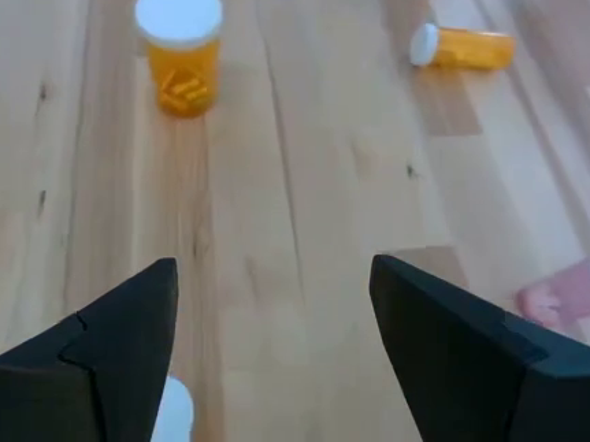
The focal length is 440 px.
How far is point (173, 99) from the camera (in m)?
0.267
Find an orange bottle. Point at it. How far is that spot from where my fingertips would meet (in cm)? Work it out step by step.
Where the fingertips would meet: at (274, 277), depth: about 11.0 cm
Orange bottle: at (178, 8), depth: about 22.8 cm
Ahead = object depth - fingertip depth = 22.8 - 11.0 = 11.8 cm
Right of the fingertips: about -3.8 cm
Down from the fingertips: about -11.8 cm
Distance = sqrt(ahead^2 + right^2 + down^2) = sqrt(11.8^2 + (-3.8)^2 + (-11.8)^2) = 17.1 cm
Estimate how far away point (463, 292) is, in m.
0.083
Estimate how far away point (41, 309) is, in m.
0.220
